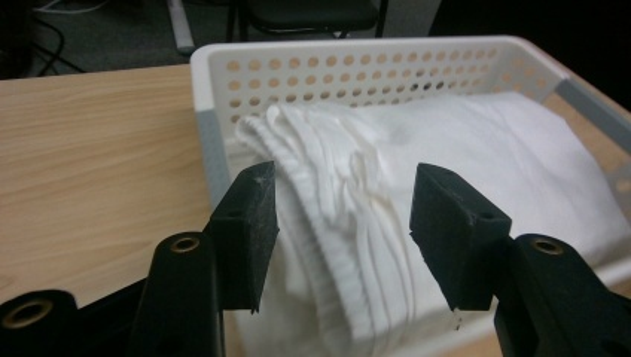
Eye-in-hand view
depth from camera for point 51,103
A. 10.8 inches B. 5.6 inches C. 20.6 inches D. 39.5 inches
A.
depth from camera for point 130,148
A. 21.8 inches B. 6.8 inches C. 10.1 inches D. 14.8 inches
C.
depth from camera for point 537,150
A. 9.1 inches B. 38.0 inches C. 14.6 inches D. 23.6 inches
A.
